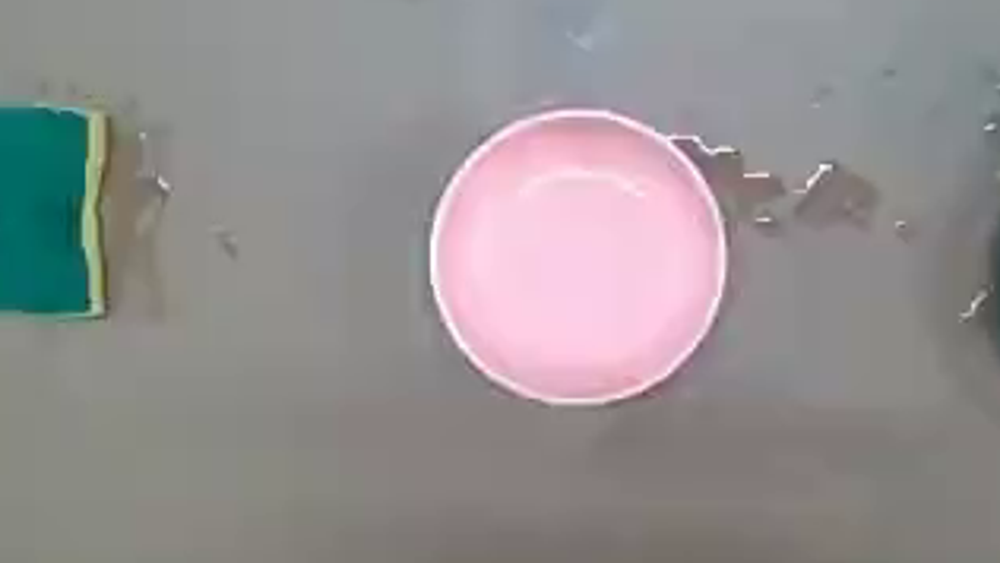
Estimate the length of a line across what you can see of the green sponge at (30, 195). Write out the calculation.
Actual span ≈ 10.0 cm
Edges: (30, 105), (30, 311)
Apparent span = 311 - 105 = 206 px
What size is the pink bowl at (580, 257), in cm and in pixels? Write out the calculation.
Actual span ≈ 13.9 cm
Edges: (431, 257), (726, 257)
Apparent span = 726 - 431 = 295 px
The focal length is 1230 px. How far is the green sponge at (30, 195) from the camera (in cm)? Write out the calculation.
Depth = focal length × actual span / apparent span = 1230 × 10.0 / 206 = 59.7 cm
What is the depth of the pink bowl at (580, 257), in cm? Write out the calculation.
Depth = focal length × actual span / apparent span = 1230 × 13.9 / 295 = 58.0 cm
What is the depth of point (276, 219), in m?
0.62
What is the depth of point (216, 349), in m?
0.63
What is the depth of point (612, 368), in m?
0.59
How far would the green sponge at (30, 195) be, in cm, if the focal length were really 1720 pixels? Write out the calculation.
Depth = focal length × actual span / apparent span = 1720 × 10.0 / 206 = 83.5 cm
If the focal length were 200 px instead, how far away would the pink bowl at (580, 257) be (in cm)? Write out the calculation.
Depth = focal length × actual span / apparent span = 200 × 13.9 / 295 = 9.4 cm
